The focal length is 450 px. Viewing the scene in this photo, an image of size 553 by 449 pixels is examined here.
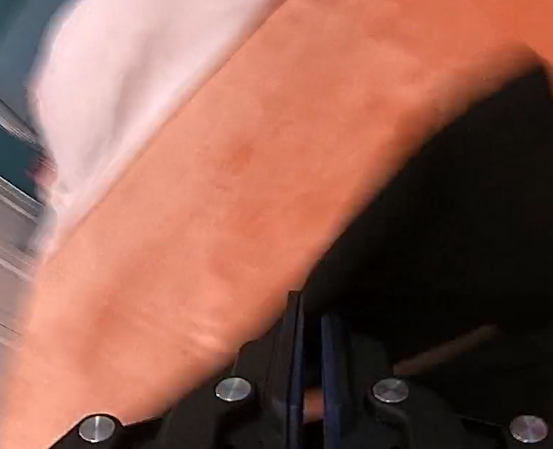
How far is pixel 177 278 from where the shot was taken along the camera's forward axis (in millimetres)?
518

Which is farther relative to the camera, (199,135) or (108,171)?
(108,171)

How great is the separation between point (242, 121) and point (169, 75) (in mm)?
466

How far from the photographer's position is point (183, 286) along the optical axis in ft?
1.624

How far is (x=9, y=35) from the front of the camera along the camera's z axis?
1507 mm

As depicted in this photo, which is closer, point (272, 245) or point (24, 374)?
point (272, 245)

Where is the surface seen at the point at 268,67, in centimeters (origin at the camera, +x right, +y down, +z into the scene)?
(-1.5, -24.3, 66.1)

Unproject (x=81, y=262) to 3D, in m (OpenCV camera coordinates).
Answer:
(-0.399, 0.082, 0.843)

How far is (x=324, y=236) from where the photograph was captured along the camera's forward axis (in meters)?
0.369

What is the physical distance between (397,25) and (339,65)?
0.287 ft

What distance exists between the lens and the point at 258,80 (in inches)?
25.98

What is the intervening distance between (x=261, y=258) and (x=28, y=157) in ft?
6.718

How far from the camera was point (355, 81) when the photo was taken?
0.460 meters

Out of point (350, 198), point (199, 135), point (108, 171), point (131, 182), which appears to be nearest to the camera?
point (350, 198)

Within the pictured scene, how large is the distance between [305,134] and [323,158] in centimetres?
6.0

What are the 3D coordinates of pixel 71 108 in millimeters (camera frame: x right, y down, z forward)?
(-583, -311, 1120)

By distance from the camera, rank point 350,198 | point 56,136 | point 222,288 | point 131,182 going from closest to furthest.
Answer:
point 350,198
point 222,288
point 131,182
point 56,136

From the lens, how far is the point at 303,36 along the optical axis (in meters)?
0.634

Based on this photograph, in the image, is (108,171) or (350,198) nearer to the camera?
(350,198)

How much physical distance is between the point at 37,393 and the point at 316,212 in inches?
25.60

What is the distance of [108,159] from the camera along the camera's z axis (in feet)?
3.556

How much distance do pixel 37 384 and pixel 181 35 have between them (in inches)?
31.64

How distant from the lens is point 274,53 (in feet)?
2.223
